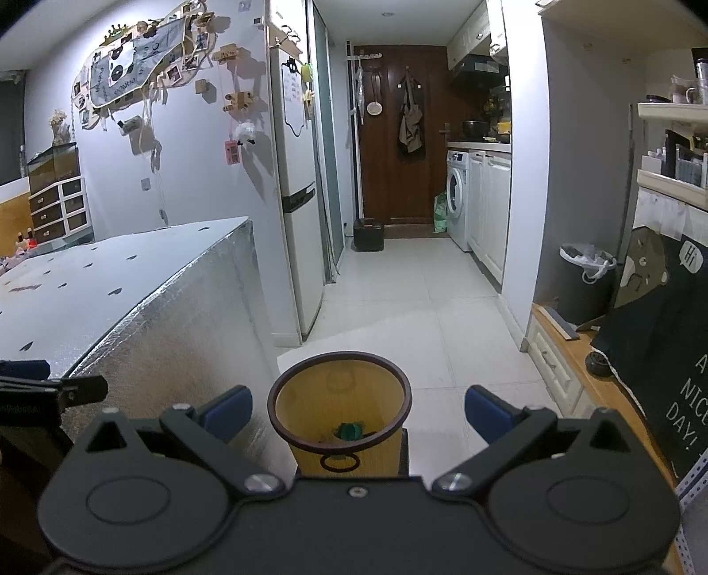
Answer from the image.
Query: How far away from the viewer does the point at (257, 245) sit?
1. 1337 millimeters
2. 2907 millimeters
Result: 1
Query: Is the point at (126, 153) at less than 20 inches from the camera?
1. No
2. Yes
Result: 1
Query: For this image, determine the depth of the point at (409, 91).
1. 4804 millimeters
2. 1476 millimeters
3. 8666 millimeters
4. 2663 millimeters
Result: 4
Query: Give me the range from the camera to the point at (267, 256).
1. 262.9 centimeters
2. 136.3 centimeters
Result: 2
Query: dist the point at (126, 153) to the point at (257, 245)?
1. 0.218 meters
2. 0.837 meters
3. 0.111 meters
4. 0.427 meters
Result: 2
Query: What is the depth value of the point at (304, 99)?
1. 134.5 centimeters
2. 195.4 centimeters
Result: 1
